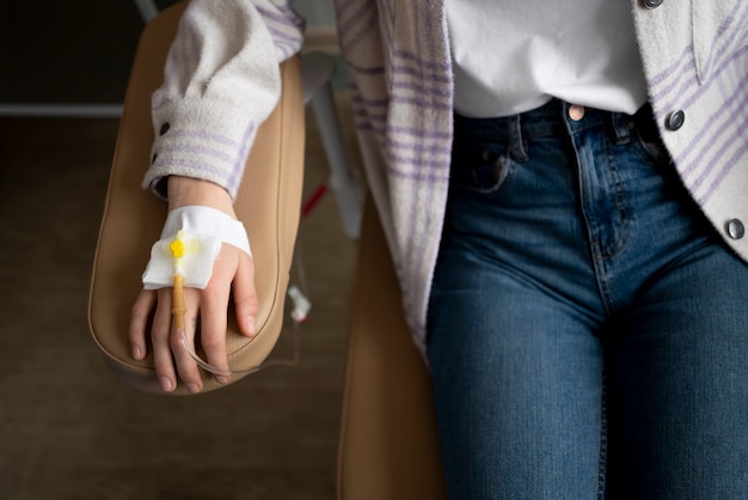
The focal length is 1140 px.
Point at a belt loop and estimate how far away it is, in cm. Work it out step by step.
Location: (516, 139)
Opposite edges: (514, 115), (520, 160)
Apparent size = √((520 - 514)² + (160 - 115)²) = 45 px
Real size ≈ 5.0 cm
Depth = focal length · real size / apparent size = 1140 · 5.0 / 45 = 126.7 cm
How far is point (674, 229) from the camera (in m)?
1.254
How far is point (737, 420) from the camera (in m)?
1.149
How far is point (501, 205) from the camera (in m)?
1.296
